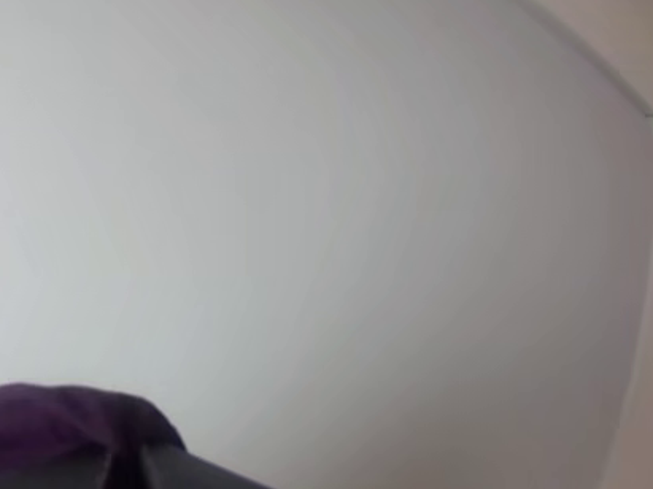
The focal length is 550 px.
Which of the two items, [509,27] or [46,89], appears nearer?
[46,89]

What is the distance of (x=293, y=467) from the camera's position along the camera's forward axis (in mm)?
635

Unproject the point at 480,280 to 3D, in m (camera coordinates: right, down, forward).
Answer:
(0.231, 0.045, 0.789)

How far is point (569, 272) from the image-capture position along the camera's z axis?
90.4 centimetres

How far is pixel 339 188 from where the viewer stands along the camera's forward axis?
2.224 ft

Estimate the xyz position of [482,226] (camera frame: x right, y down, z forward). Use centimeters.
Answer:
(23.5, -3.1, 79.5)

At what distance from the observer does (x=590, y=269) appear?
939 mm

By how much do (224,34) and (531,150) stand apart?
528 mm

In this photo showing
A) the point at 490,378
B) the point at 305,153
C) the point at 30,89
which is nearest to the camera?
the point at 30,89

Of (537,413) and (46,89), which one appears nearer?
(46,89)

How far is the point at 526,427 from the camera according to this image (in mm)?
845

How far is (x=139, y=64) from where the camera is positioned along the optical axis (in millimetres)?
569

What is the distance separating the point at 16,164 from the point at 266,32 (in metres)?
0.340

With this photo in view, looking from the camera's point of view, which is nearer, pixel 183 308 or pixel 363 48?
pixel 183 308

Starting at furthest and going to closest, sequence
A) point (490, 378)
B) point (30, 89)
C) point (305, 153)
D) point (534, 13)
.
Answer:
1. point (534, 13)
2. point (490, 378)
3. point (305, 153)
4. point (30, 89)

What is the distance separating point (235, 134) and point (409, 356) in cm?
35.9

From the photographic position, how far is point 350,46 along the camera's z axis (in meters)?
0.704

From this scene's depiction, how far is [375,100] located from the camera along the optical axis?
71.5cm

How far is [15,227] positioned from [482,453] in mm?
726

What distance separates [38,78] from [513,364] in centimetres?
76.8

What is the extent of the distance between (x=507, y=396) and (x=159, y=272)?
574mm

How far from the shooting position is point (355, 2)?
28.19 inches

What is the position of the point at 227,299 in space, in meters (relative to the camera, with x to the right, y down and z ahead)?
(-0.109, 0.061, 0.602)
